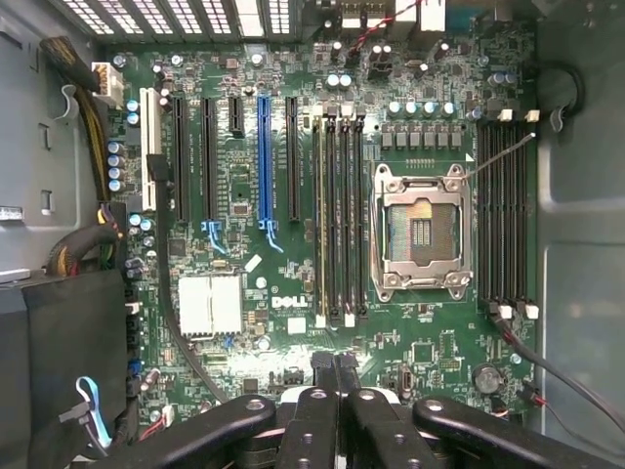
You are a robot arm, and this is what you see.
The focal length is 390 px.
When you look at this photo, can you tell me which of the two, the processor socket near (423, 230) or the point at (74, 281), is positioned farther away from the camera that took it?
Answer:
the processor socket near (423, 230)
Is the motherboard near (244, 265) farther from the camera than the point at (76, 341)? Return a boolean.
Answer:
true
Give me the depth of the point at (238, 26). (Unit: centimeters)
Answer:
about 26.5 cm
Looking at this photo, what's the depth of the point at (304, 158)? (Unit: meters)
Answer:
about 0.289 m
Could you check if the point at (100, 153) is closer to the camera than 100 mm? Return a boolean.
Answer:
false
